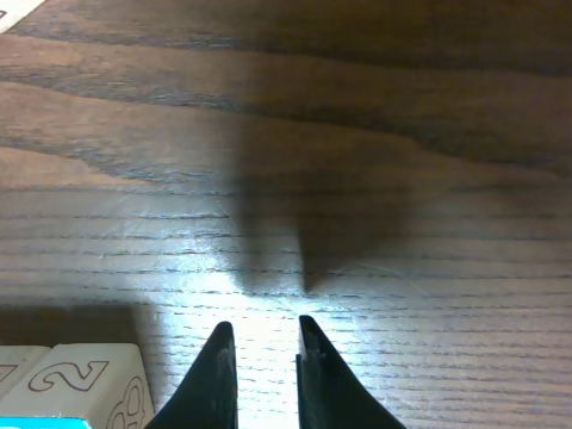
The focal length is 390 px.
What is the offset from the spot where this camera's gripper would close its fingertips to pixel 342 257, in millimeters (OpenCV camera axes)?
(23, -23, 11)

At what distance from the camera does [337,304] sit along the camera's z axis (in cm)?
11.0

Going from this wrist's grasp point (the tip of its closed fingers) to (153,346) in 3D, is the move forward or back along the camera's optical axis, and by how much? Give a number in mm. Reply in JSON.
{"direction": "forward", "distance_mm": 23}

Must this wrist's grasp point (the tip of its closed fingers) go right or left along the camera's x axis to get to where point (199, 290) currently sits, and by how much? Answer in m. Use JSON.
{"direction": "left", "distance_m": 0.018}

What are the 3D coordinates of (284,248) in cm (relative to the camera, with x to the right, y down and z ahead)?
(-0.1, 0.9, 10.6)

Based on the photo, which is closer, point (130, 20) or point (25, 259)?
point (130, 20)

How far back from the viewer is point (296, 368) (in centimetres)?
11.7

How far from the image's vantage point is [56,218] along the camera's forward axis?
10.7 centimetres

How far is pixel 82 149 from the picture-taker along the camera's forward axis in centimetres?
10.1

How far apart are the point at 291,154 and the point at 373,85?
0.083 feet

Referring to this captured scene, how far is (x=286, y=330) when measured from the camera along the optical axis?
11.3 cm

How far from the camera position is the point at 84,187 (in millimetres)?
104

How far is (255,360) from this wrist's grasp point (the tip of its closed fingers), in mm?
24

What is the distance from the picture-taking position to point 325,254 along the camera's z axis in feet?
0.347

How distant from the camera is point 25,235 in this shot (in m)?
0.110

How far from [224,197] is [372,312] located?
0.170 ft

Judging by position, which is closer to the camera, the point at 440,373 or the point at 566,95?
the point at 566,95

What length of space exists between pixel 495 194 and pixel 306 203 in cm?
4.6

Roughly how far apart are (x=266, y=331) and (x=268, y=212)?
0.120ft

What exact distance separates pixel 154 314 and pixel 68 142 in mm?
55

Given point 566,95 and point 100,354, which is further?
point 100,354

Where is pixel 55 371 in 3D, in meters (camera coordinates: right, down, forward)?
(-0.067, 0.045, 0.106)

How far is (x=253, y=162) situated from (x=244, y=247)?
0.024 m

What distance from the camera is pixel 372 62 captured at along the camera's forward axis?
9.2cm

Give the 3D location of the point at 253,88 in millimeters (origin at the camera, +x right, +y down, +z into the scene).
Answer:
(-8, -31, 95)
